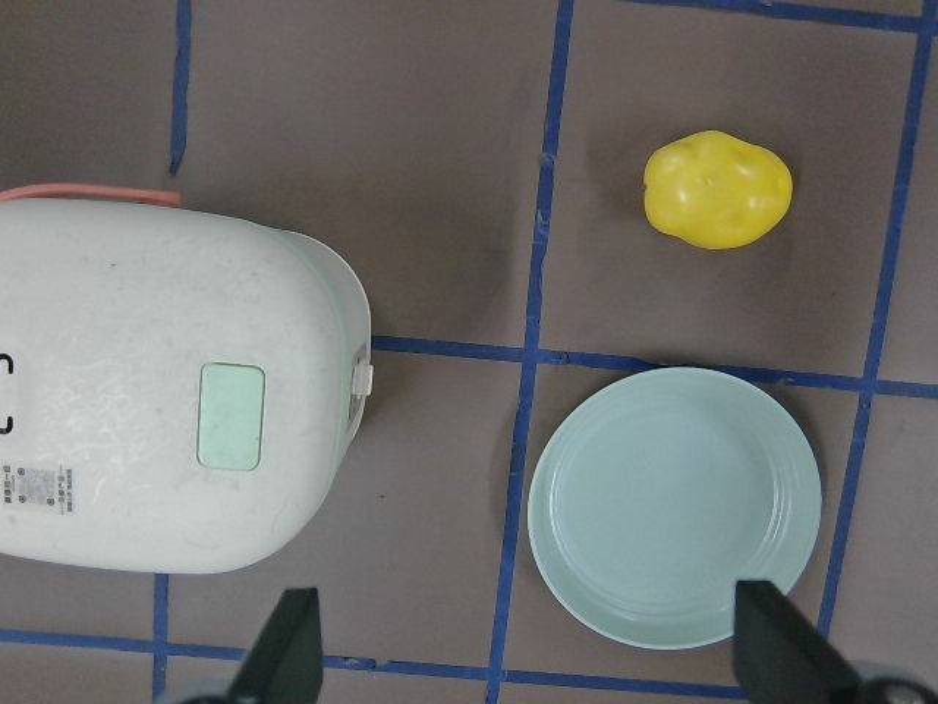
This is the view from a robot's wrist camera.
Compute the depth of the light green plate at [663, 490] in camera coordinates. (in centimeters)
47.4

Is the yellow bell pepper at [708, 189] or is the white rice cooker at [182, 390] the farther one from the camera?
yellow bell pepper

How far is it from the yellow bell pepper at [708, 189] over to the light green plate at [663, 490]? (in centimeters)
20.6

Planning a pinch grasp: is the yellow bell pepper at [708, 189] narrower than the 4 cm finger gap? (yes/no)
No.

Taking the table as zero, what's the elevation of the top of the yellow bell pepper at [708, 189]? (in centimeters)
4.7

